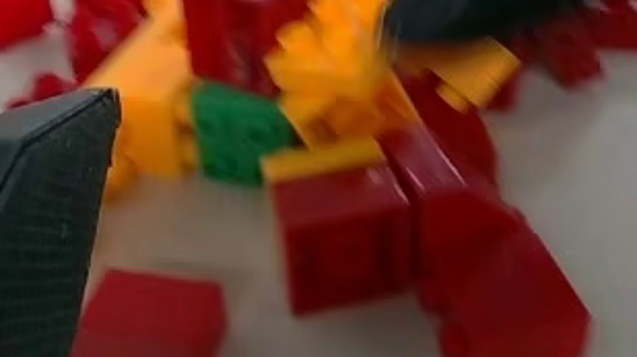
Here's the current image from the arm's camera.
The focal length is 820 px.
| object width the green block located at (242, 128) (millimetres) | 30 |
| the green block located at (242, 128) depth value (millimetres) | 244 |
